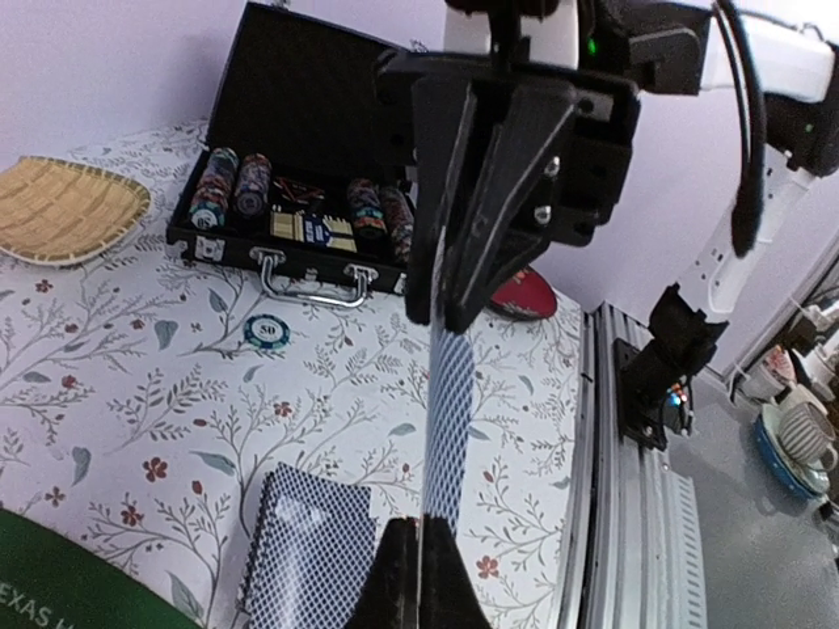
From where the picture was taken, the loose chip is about 14 inches away.
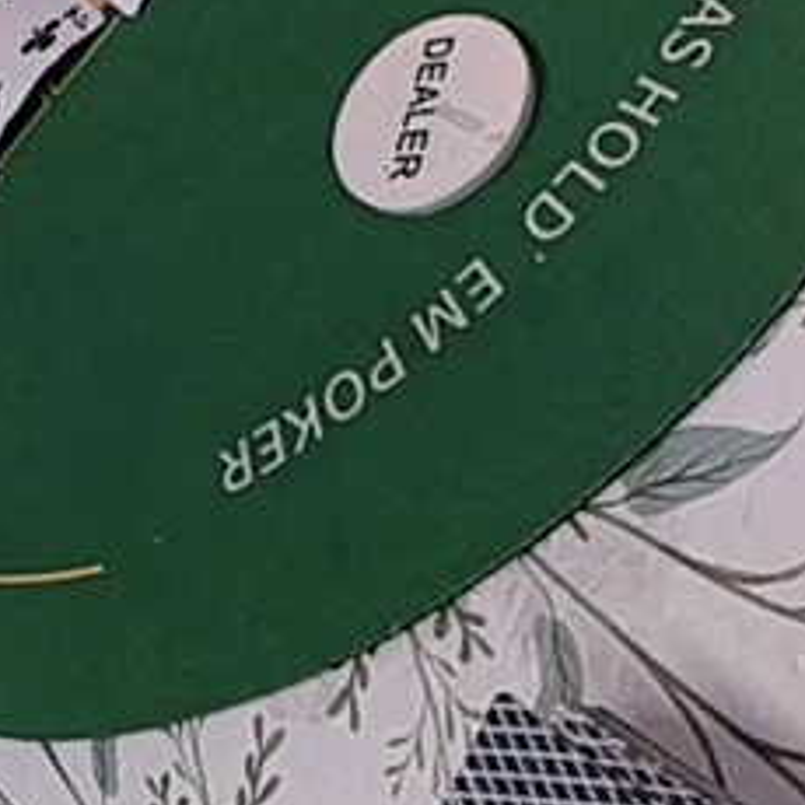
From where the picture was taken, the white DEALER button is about 9 inches away.
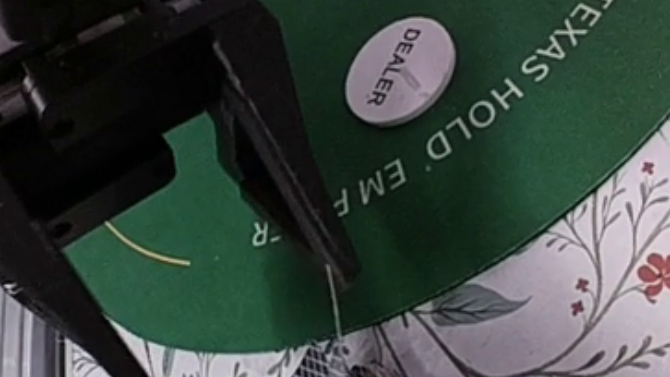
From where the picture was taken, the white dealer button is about 9 inches away.
